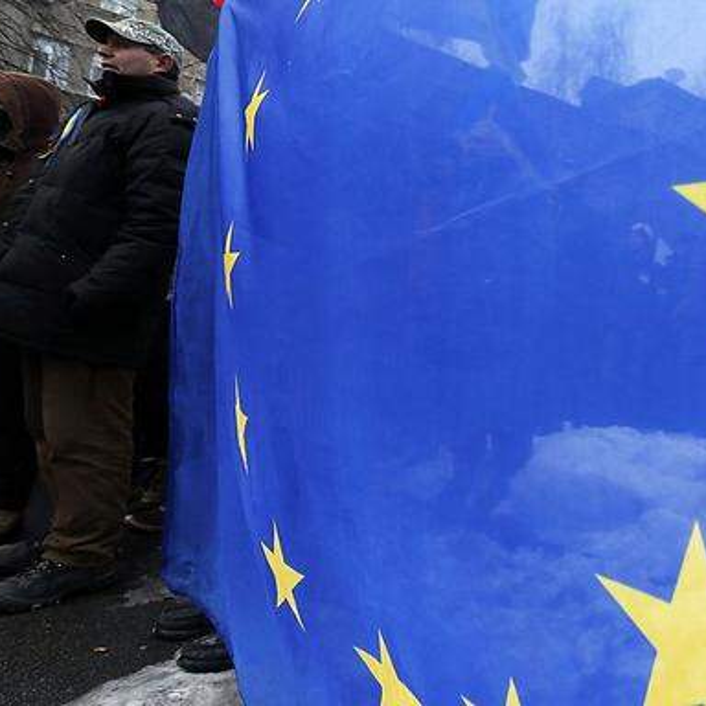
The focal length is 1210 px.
Find the distance between the brown trousers and the camera.
=> Roughly 287cm
